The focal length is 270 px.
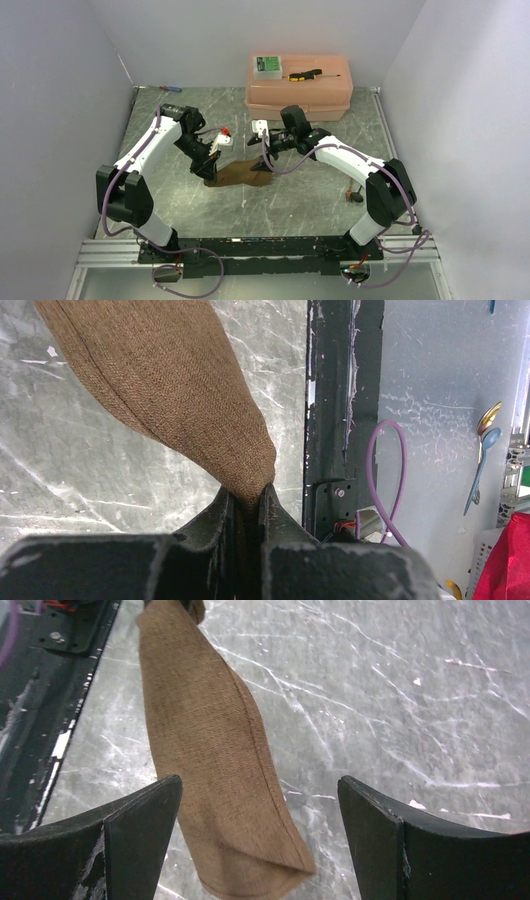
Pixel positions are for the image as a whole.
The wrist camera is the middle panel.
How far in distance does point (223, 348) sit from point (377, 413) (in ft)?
1.018

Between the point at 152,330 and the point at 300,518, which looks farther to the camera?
the point at 300,518

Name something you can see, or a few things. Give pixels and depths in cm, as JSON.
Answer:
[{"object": "cloth", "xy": [168, 387], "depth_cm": 11.2}]

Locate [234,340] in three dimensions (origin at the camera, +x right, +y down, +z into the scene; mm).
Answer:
(-32, -120, 289)

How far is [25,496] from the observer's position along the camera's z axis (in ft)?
0.771

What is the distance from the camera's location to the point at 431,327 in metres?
0.408

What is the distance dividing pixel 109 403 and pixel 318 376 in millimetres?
272

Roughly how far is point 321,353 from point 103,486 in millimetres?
285

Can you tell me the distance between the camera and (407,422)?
41.7 cm

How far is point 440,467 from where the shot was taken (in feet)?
1.543

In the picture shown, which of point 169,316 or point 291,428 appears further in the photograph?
point 291,428

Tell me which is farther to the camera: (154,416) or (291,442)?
(291,442)

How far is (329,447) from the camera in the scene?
0.363m

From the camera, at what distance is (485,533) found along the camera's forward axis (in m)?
0.536

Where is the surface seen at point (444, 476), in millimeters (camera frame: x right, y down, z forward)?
(323, 45, 479)

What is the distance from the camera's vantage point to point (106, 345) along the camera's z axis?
116 mm

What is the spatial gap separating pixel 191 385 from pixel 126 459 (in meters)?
0.186

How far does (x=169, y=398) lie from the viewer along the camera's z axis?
111 millimetres
